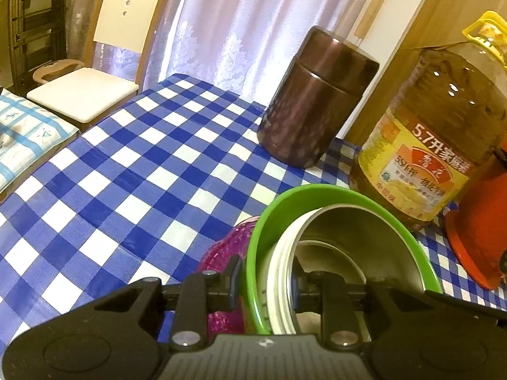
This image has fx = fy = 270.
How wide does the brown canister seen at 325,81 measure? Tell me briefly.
The span of the brown canister seen at 325,81 from edge to edge is 106 mm.
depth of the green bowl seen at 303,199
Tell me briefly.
The distance between the lens and the green bowl seen at 303,199 is 171 mm.
